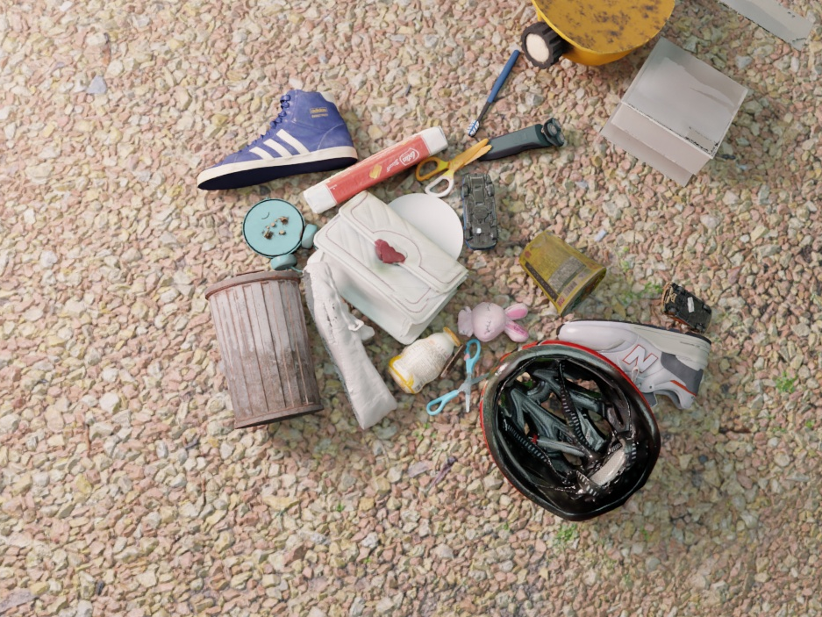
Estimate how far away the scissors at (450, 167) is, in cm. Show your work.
Edge pixels: (414, 173), (492, 146)
True size across the line of sight: about 12.6 cm
Size in pixels = sqrt((492 - 414)^2 + (173 - 146)^2) = 83 px
Focal length: about 800 px
Distance from the camera = focal length * true size / size in pixels = 800 * 12.6 / 83 = 121.4 cm
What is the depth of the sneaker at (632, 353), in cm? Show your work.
Edge pixels: (557, 336), (707, 364)
True size across the line of sight: about 22.6 cm
Size in pixels = sqrt((707 - 557)^2 + (364 - 336)^2) = 153 px
Distance from the camera = focal length * true size / size in pixels = 800 * 22.6 / 153 = 118.2 cm
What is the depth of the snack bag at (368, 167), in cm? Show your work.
Edge pixels: (307, 204), (444, 133)
True size across the line of sight: about 23.0 cm
Size in pixels = sqrt((444 - 307)^2 + (204 - 133)^2) = 154 px
Distance from the camera = focal length * true size / size in pixels = 800 * 23.0 / 154 = 119.5 cm
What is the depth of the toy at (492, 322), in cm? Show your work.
Edge pixels: (458, 330), (527, 331)
True size across the line of sight: about 10.3 cm
Size in pixels = sqrt((527 - 458)^2 + (331 - 330)^2) = 69 px
Distance from the camera = focal length * true size / size in pixels = 800 * 10.3 / 69 = 119.4 cm
